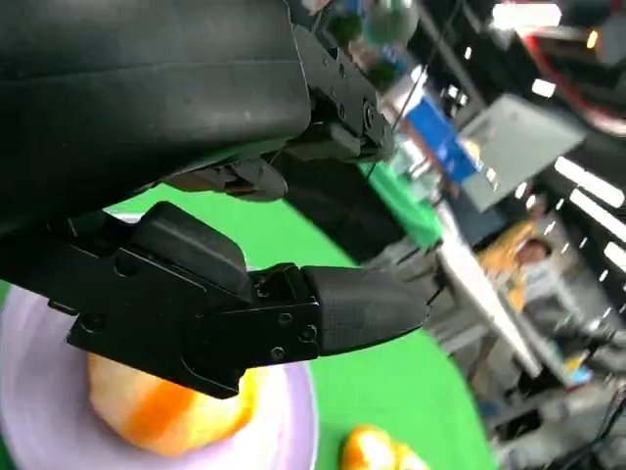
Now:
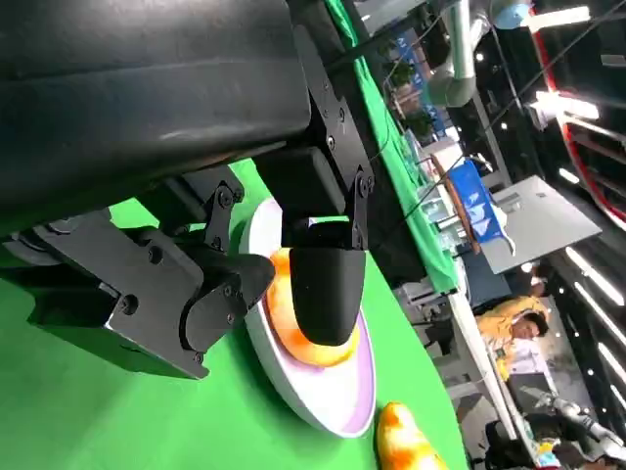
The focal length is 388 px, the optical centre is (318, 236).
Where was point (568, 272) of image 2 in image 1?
[562, 187]
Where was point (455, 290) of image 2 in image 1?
[441, 241]
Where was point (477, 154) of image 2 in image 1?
[449, 87]
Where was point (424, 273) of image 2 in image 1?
[402, 233]
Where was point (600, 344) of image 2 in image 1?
[605, 249]
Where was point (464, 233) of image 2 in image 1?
[438, 177]
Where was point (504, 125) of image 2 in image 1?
[468, 52]
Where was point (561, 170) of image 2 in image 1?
[535, 84]
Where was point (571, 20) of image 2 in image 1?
out of view
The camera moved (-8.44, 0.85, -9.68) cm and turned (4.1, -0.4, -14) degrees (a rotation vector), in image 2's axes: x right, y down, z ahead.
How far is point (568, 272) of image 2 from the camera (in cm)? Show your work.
Match in image 1: (562, 187)
Lens distortion: small
Without the rotation = (562, 187) rotated by (-4.1, 0.4, 14) degrees = (567, 275)
Parallax in y = 275 - 272 = 3 px, too small to triangulate
Depth ≈ 523.5 cm
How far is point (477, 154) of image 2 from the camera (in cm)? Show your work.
Match in image 1: (449, 87)
Lens distortion: small
Without the rotation = (449, 87) rotated by (-4.1, 0.4, 14) degrees = (477, 153)
Parallax in y = 153 - 154 = -1 px, too small to triangulate
Depth ≈ 587.6 cm
